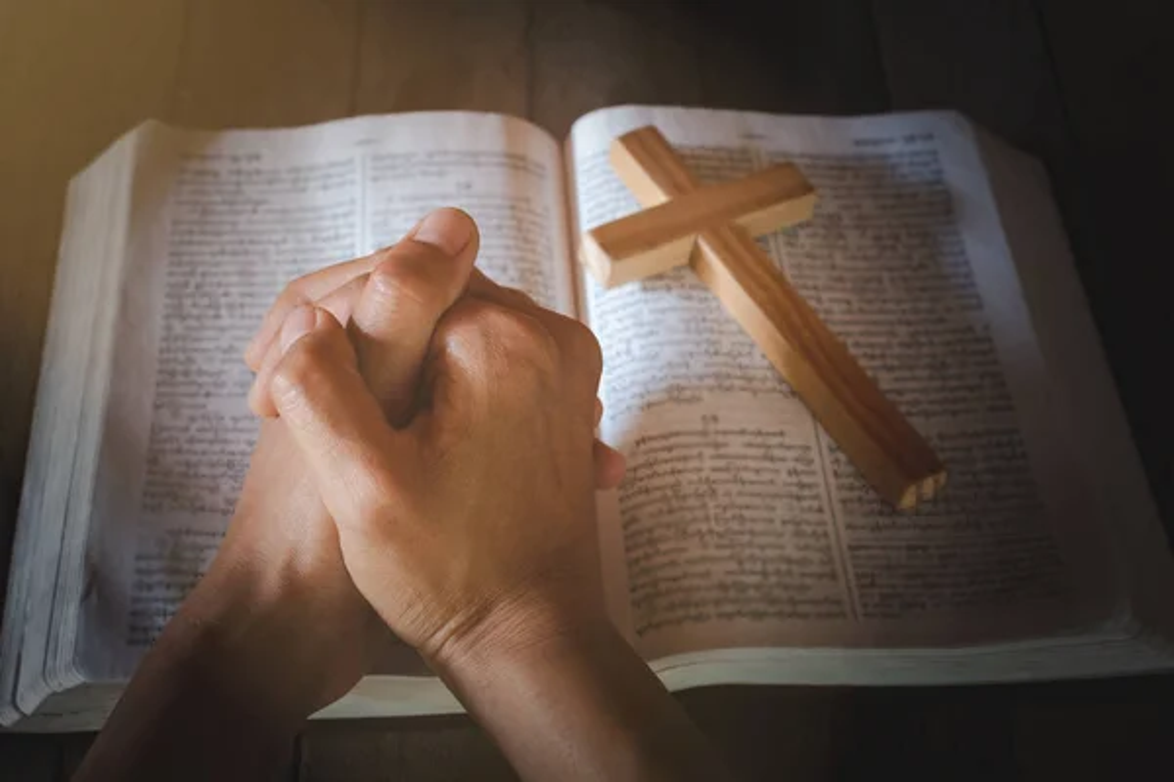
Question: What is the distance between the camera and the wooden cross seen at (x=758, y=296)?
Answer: 48.1 centimetres.

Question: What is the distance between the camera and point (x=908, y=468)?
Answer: 45.1 centimetres.

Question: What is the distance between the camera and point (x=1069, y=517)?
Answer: 46.2 centimetres.

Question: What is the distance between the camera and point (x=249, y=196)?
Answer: 51.1 centimetres.

